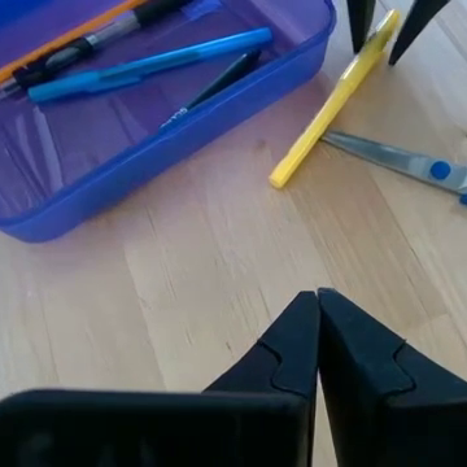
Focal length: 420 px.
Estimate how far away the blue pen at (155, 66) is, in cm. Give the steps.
Physical span ≈ 15.0 cm
Edges: (29, 97), (271, 38)
Span in pixels = √((271 − 29)² + (97 − 38)²) = 249 px
Distance from the camera = focal length × physical span / span in pixels = 420 × 15.0 / 249 = 25.3 cm
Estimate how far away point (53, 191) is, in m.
0.23
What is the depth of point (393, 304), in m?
0.21
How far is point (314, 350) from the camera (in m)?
0.07
